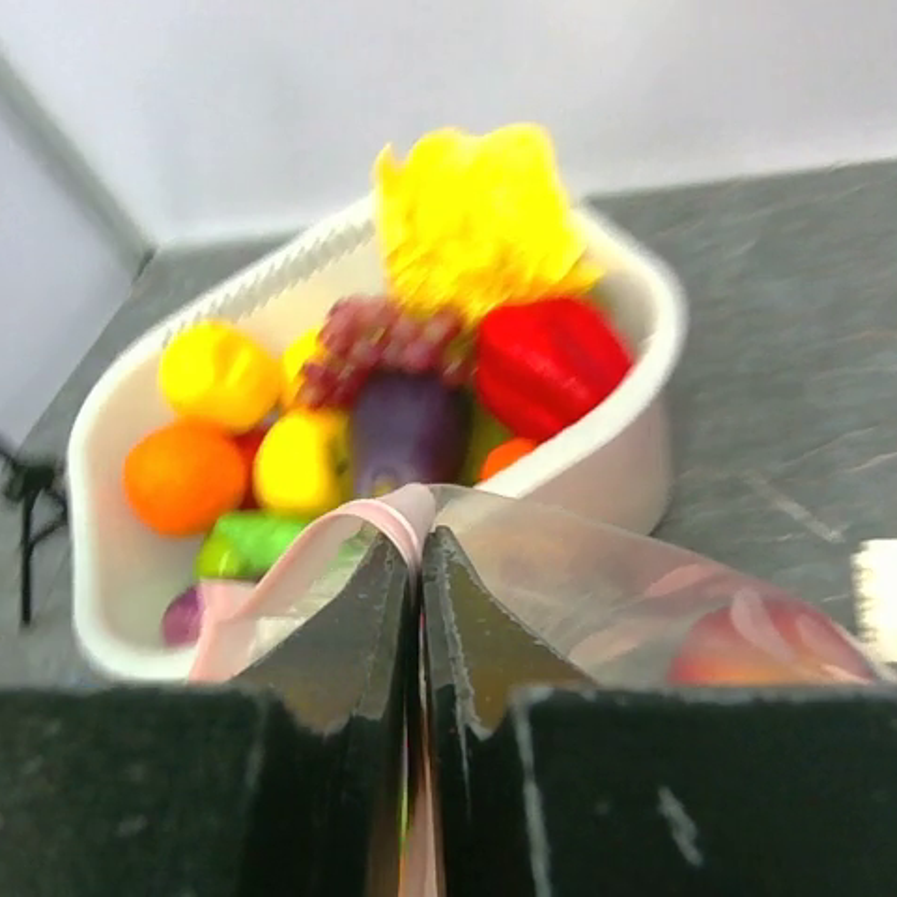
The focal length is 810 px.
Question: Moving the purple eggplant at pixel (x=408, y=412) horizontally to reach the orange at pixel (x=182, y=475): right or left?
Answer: Left.

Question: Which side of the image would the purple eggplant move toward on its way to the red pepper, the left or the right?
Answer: Right.

